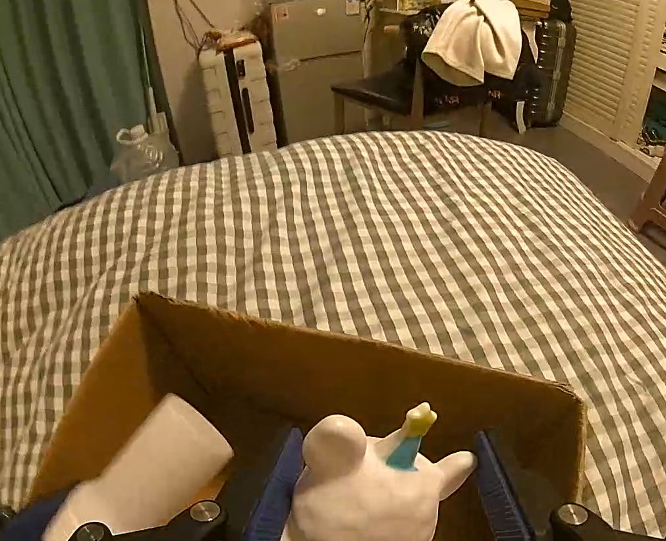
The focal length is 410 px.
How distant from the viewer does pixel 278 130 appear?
1.914 metres

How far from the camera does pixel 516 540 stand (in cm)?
6.3

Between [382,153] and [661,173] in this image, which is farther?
[661,173]

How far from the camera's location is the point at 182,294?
1.149 ft

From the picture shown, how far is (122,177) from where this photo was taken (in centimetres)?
152.4

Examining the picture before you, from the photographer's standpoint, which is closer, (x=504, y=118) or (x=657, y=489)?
(x=657, y=489)

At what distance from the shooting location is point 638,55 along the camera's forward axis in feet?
4.744

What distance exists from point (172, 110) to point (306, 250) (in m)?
2.078

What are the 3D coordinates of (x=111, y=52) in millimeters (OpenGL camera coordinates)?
(-1225, 1212, -1735)

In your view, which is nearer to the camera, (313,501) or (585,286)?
(313,501)

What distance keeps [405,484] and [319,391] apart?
0.123m

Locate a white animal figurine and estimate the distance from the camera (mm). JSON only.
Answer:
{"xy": [370, 513], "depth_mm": 88}

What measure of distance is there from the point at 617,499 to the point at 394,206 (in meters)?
0.343

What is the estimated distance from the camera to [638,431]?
0.665ft

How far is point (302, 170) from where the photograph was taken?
0.487m

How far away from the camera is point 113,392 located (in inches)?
7.57

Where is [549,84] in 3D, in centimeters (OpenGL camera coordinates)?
(116.4, 110.4, -189.5)

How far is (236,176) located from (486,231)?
0.964 ft
